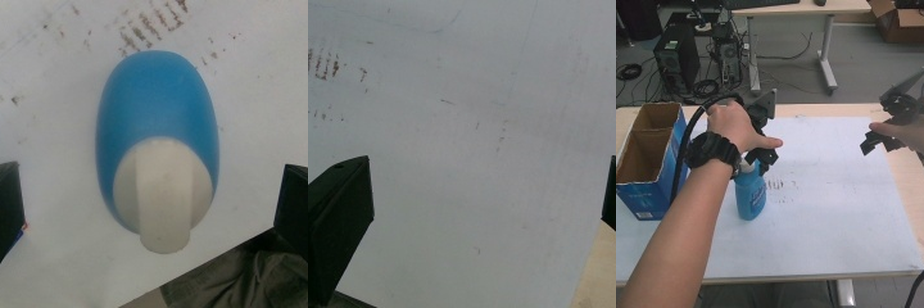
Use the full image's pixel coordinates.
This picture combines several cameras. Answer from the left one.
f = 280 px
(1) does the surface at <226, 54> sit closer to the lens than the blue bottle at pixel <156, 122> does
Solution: No.
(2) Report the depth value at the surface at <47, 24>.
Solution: Roughly 9.7 inches.
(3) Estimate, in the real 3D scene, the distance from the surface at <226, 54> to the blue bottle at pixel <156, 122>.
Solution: Roughly 7.5 inches.
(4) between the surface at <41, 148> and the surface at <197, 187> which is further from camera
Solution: The surface at <41, 148>.
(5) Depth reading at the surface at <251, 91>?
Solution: Roughly 10.8 inches.
